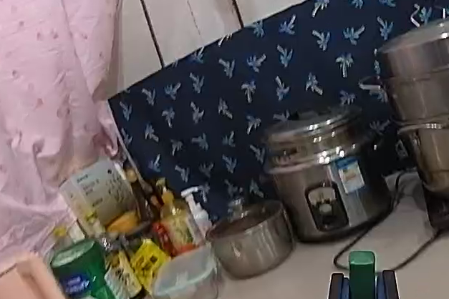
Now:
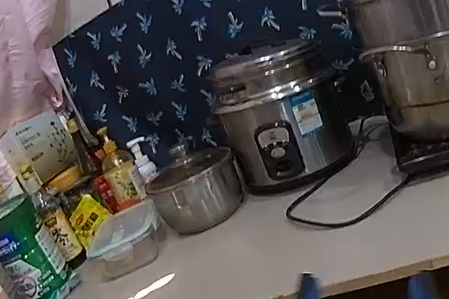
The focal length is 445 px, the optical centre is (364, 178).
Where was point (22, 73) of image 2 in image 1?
[81, 124]
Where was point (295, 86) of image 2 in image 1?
[340, 151]
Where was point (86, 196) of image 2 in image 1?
[146, 240]
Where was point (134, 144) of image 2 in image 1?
[188, 193]
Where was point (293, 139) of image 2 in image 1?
[339, 197]
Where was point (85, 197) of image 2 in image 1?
[146, 242]
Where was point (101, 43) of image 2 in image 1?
[156, 99]
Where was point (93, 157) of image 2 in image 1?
[150, 204]
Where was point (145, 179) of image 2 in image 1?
[199, 226]
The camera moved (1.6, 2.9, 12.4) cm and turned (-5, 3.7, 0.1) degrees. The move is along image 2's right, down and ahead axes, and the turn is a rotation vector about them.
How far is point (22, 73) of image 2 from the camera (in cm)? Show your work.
In image 1: (81, 124)
Lens distortion: too large to triangulate
Estimated depth ≈ 85.0 cm
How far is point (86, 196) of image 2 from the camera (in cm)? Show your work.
In image 1: (146, 240)
Lens distortion: too large to triangulate
Estimated depth ≈ 84.7 cm
